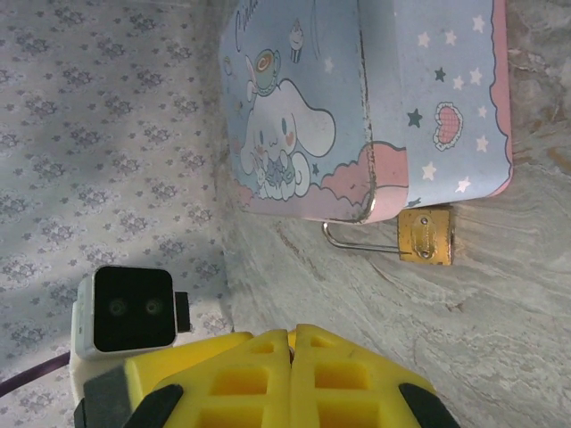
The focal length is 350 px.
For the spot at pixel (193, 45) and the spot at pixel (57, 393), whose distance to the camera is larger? the spot at pixel (193, 45)
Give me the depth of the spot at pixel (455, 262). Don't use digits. eighteen centimetres
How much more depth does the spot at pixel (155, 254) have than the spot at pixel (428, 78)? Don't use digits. fifty-seven centimetres
